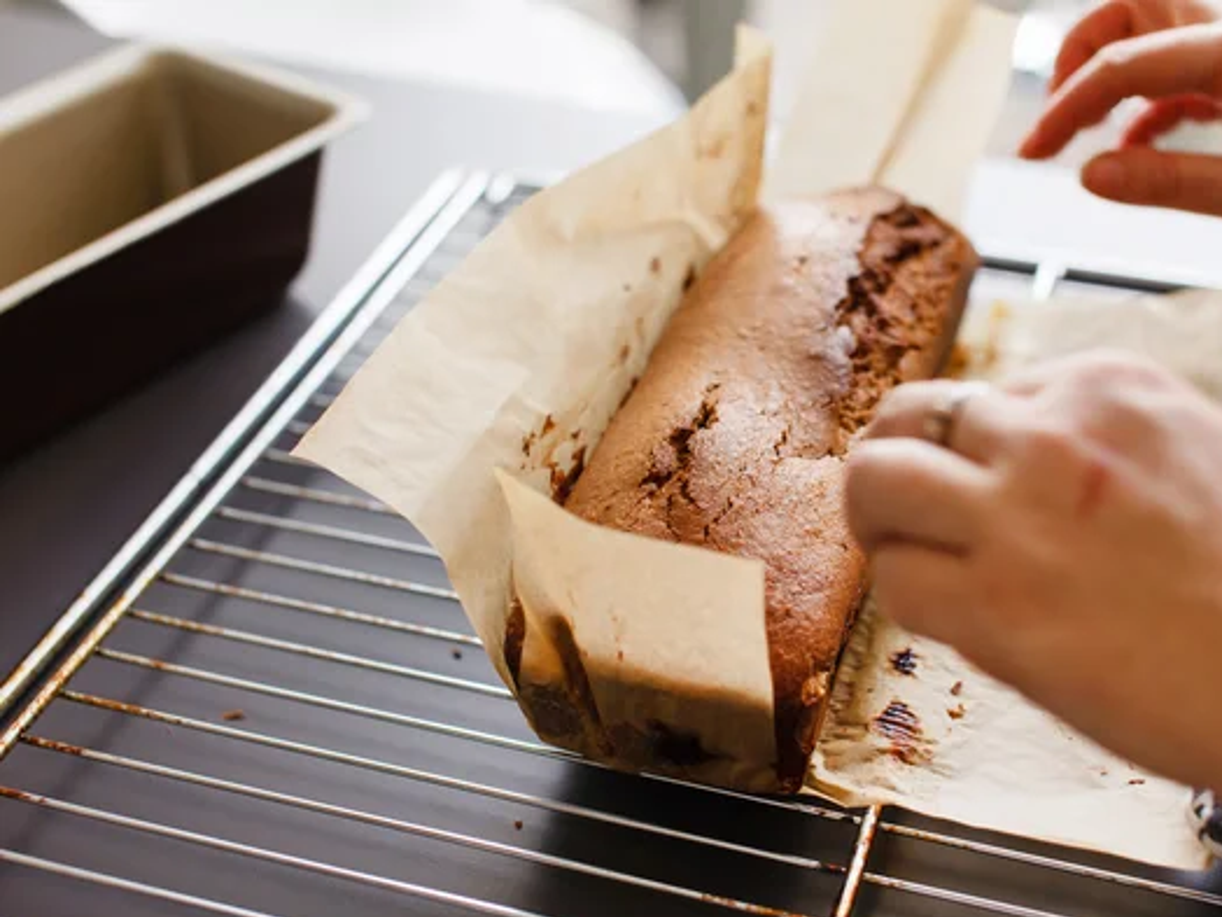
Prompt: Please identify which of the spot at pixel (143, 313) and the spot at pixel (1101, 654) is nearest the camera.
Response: That's the spot at pixel (1101, 654).

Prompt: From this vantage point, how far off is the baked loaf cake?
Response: I'd say 27.8 inches.

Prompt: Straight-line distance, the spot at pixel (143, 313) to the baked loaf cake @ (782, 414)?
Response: Close to 9.6 inches.

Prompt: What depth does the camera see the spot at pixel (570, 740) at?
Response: That's 26.0 inches.

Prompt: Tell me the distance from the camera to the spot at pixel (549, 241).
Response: 28.9 inches from the camera.

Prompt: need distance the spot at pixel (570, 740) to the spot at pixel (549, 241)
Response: They're about 7.0 inches apart.

